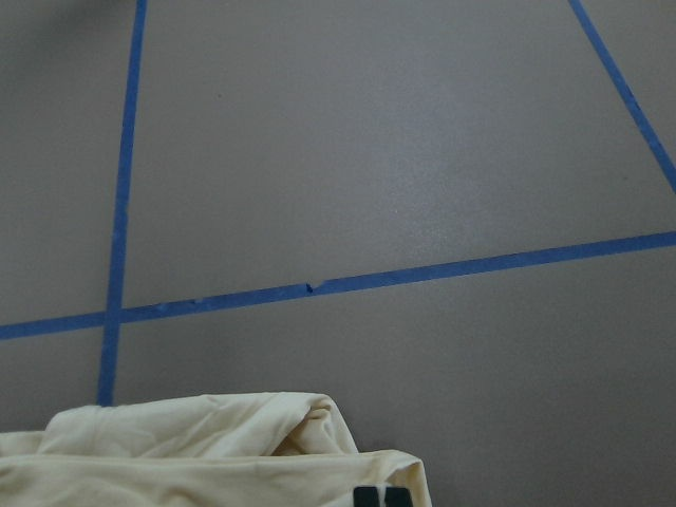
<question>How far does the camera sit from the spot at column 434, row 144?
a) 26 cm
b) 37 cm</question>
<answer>b</answer>
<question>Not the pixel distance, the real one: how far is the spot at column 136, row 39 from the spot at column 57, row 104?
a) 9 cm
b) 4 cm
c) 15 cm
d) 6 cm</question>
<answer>a</answer>
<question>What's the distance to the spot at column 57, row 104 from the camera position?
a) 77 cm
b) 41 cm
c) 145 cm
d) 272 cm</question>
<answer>b</answer>
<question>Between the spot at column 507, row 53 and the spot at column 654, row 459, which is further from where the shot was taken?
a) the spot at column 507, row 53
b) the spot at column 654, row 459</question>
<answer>a</answer>
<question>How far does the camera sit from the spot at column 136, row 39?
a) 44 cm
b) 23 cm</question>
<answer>a</answer>
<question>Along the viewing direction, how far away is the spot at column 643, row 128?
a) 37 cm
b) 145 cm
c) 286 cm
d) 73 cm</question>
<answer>a</answer>
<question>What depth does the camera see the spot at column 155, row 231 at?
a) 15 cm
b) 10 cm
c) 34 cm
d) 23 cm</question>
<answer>c</answer>
